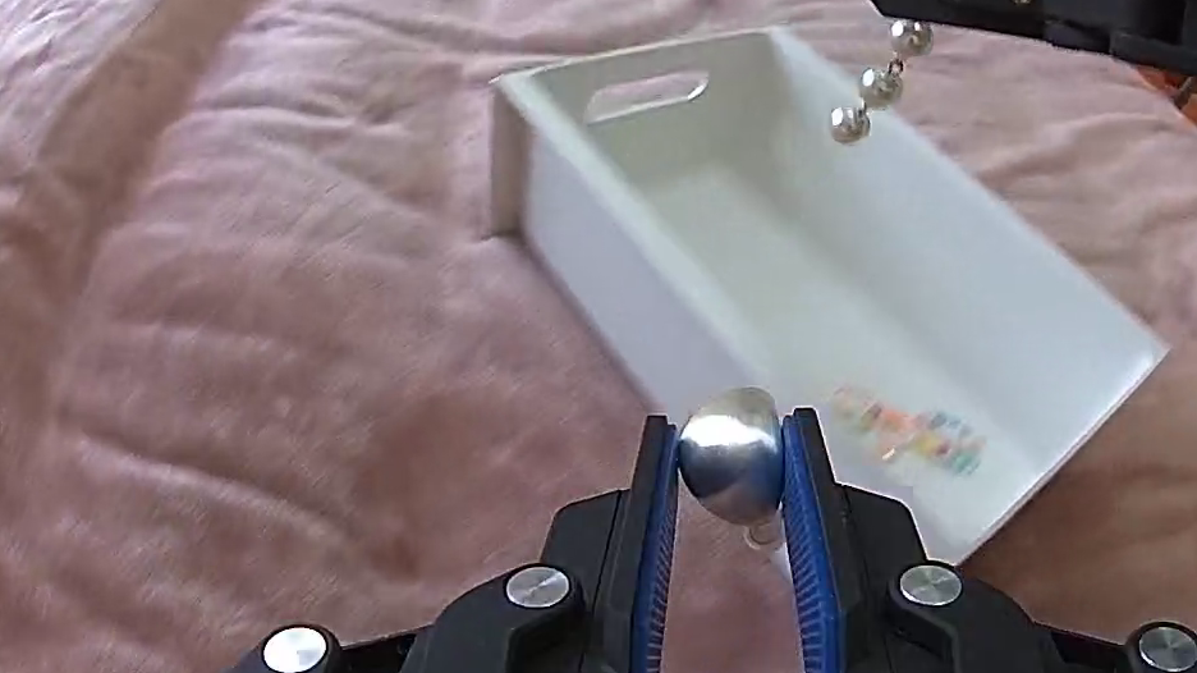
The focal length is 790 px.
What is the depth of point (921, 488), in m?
0.352
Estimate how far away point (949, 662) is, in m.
0.069
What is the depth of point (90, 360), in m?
0.263
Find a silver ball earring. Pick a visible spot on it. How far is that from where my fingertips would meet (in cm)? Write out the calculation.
Where the fingertips would meet: pixel (714, 448), depth ≈ 13.1 cm
Silver ball earring: pixel (730, 467), depth ≈ 12.2 cm
Ahead = object depth - fingertip depth = 12.2 - 13.1 = -0.9 cm
Right of the fingertips ≈ 0.3 cm
Down from the fingertips ≈ 0.1 cm
Distance = √(ahead² + right² + down²) = √((-0.9)² + 0.3² + 0.1²) = 1.0 cm
